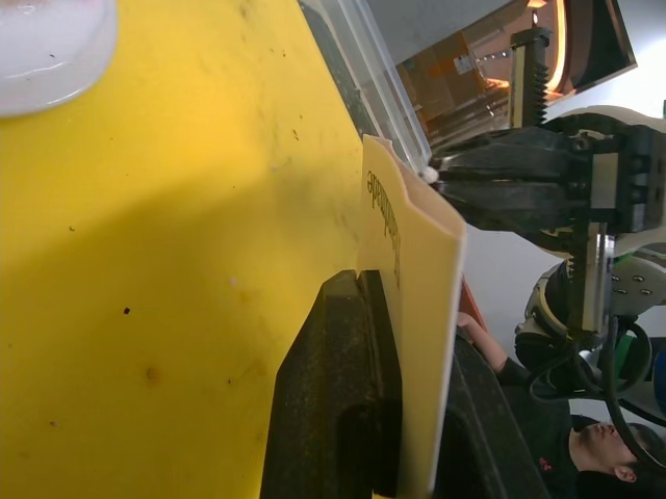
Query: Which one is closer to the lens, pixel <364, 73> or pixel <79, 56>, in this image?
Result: Pixel <79, 56>.
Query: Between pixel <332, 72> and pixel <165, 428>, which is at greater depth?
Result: Pixel <332, 72>.
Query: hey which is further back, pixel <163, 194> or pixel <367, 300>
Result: Pixel <163, 194>.
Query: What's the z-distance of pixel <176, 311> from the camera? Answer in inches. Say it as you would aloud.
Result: Four inches.
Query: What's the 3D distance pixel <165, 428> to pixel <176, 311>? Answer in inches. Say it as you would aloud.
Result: One inch.
